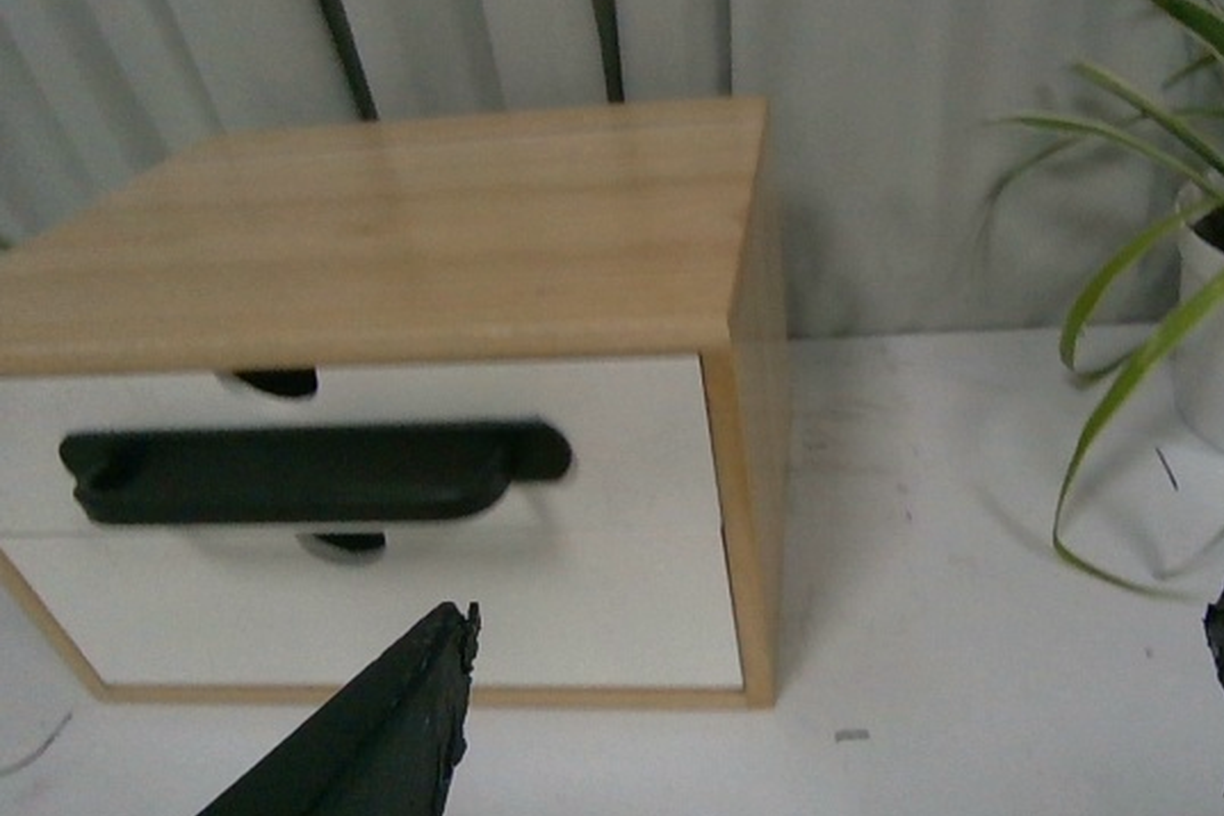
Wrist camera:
Input: Which side of centre, left or right, is the only one the long black bar handle is absent from?
Output: right
Input: Which side of the photo is the semicircular notch on, right or left?
Output: left
Input: To move the long black bar handle closer to the middle of the picture, which way would it have to go, right or left?
Output: right
Input: Pulling the semicircular notch toward the side edge of the photo it's farthest from: left or right?
Output: right
